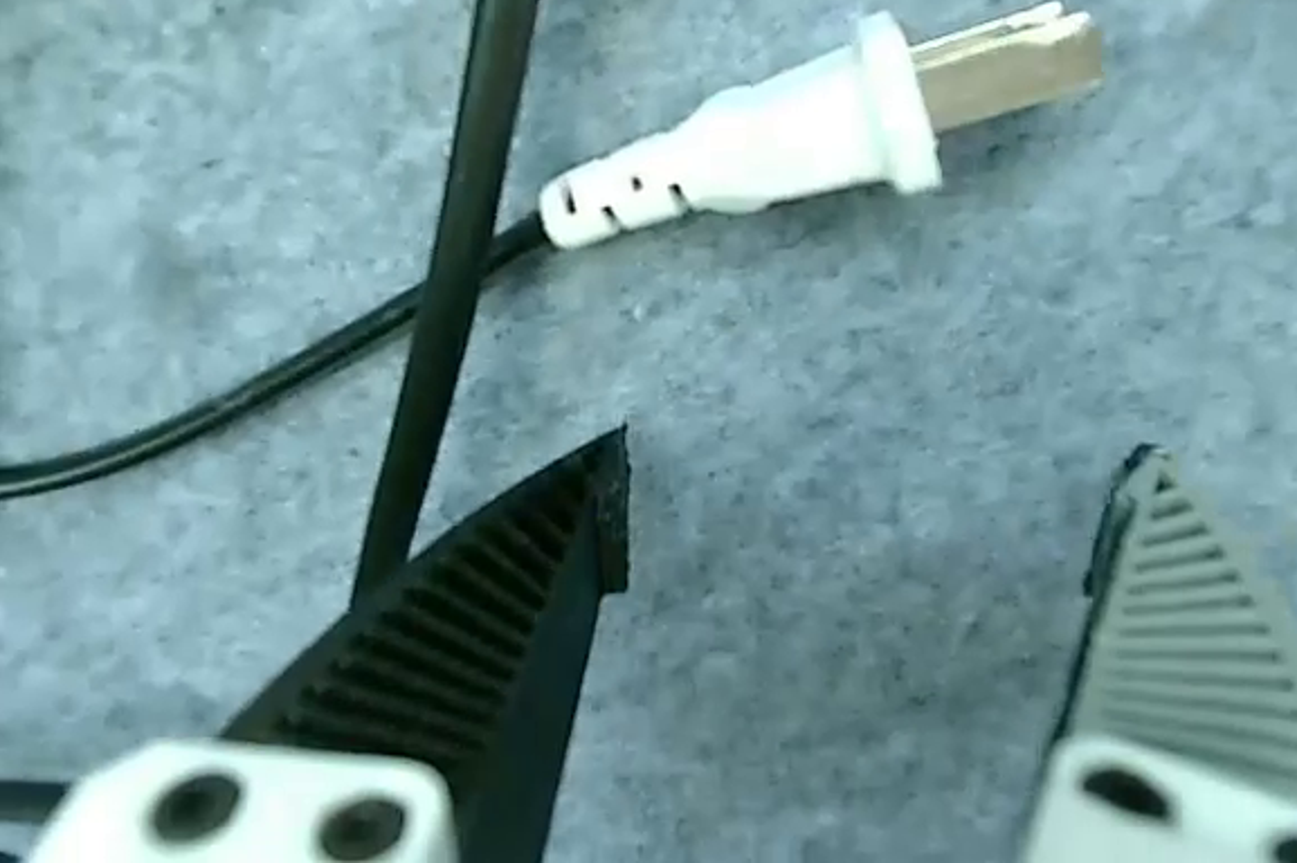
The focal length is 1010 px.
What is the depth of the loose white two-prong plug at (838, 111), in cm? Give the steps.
Physical span ≈ 4.4 cm
Endpoints: (621, 147), (1102, 69)
Span in the image = √((1102 - 621)² + (147 - 69)²) = 487 px
Depth = focal length × physical span / span in the image = 1010 × 4.4 / 487 = 9.1 cm
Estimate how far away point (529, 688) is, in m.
0.094
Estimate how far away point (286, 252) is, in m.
0.115
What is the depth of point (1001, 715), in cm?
15.5
